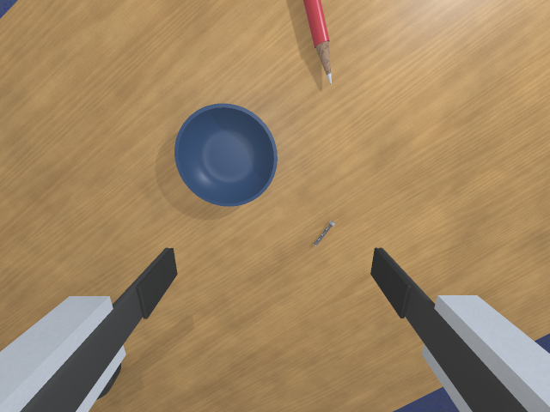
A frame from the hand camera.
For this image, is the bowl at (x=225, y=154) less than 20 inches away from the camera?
Yes.

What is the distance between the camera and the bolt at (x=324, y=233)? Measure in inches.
9.3

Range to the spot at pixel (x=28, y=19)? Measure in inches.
6.6

